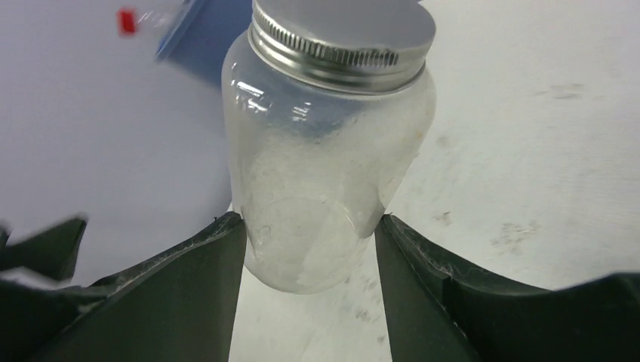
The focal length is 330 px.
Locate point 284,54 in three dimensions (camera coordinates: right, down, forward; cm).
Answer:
(-0.8, -3.0, 7.8)

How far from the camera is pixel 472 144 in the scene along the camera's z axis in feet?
1.151

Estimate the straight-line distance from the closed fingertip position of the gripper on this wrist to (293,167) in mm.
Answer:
60

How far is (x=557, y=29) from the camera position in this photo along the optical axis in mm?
336

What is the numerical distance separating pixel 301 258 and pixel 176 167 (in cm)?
65.6

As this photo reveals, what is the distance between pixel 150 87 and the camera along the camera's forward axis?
2.173 ft

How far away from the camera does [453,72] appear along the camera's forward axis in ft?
1.369

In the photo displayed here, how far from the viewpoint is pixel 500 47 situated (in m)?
0.380

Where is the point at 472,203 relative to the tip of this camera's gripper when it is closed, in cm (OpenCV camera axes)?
(15.5, 0.4, 17.2)

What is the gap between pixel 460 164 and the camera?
350 mm

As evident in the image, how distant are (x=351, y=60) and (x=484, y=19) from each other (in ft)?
1.453

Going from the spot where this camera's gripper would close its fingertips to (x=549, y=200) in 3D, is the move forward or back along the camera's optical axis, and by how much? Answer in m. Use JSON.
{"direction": "forward", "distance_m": 0.123}

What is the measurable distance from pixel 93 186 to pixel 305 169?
26.71 inches

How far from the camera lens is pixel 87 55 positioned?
1.955 feet

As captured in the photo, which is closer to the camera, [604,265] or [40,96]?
[604,265]

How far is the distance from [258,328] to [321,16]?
0.481m

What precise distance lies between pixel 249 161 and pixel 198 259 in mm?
31

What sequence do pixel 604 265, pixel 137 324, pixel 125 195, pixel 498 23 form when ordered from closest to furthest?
pixel 137 324, pixel 604 265, pixel 498 23, pixel 125 195

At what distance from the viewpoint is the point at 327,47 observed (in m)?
0.072

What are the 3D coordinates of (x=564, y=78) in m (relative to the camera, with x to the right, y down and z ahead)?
(0.235, -0.098, 0.308)

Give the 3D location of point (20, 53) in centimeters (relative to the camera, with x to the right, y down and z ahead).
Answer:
(-49.9, -21.4, 54.3)

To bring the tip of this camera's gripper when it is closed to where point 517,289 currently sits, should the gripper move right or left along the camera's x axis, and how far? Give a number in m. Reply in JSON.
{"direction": "right", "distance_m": 0.046}

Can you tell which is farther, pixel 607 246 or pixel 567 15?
pixel 567 15

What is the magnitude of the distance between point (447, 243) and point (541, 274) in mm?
83

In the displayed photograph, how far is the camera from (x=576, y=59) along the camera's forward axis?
308 millimetres

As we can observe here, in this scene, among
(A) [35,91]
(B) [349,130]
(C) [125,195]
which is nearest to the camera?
(B) [349,130]

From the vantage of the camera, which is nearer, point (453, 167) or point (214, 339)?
point (214, 339)
